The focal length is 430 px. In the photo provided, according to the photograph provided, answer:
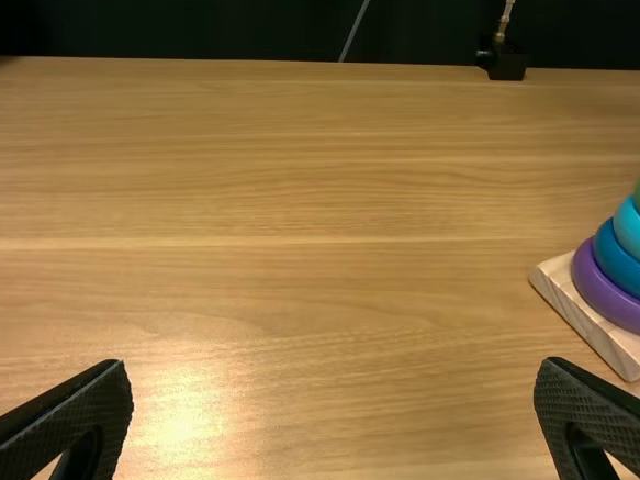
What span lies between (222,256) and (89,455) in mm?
234

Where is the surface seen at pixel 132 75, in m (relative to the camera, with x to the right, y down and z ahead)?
(-0.228, -0.200, 0.520)

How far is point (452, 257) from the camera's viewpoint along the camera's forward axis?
30.6 cm

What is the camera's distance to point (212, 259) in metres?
0.296

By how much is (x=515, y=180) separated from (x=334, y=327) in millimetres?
234

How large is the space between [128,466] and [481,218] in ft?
0.940

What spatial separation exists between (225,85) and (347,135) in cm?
17.9

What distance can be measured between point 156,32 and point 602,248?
21.51 inches

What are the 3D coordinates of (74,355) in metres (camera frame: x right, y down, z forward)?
(-0.136, 0.064, 0.238)

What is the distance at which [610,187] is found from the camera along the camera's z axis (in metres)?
0.380

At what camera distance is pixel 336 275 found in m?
0.289

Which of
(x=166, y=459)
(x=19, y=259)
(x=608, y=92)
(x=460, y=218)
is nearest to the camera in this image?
(x=166, y=459)

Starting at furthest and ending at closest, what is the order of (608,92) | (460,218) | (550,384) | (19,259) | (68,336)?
(608,92), (460,218), (19,259), (68,336), (550,384)

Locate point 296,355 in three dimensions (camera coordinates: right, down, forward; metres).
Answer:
(-0.013, 0.065, 0.243)

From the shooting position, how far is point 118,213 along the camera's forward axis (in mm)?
329

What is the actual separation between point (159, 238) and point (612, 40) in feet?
2.131

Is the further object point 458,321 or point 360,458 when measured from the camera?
point 458,321

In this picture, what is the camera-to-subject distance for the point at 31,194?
34.2 cm

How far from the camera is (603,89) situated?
547 mm

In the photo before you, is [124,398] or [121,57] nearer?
[124,398]

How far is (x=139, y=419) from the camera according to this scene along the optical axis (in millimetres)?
213

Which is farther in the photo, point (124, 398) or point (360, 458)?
point (360, 458)

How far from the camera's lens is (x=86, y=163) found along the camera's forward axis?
378mm
